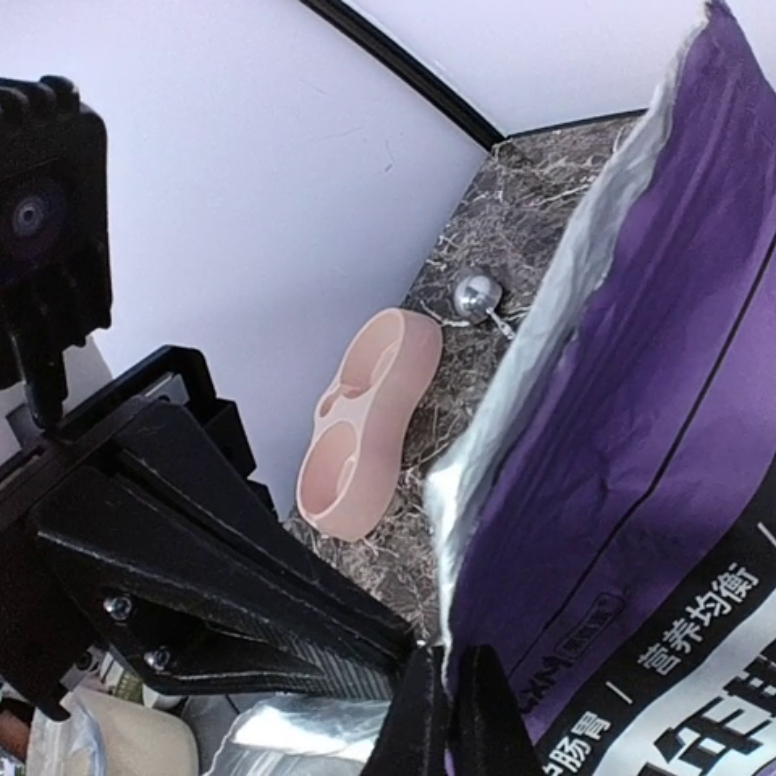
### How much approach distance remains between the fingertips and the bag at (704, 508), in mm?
Approx. 14 mm.

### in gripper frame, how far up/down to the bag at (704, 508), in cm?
You'd move 3 cm up.

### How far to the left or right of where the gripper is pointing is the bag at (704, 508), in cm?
5 cm right, more or less.

